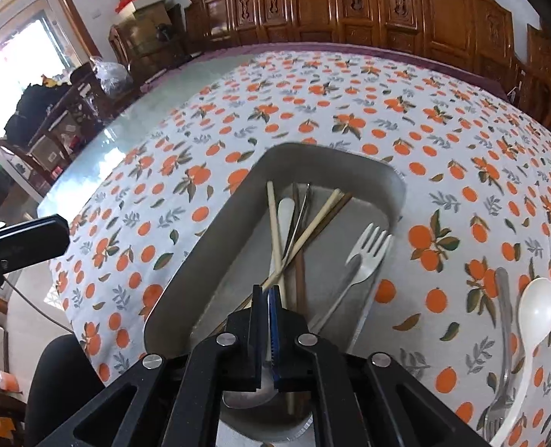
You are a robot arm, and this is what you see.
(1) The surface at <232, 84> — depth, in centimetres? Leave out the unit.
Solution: 47.0
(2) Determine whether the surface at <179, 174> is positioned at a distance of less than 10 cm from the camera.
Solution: no
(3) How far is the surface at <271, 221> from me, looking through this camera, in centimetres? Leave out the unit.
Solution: 19.9
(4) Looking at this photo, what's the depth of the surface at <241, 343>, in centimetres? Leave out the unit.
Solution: 7.7
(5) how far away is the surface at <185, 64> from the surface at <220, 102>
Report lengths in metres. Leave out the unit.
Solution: 1.276
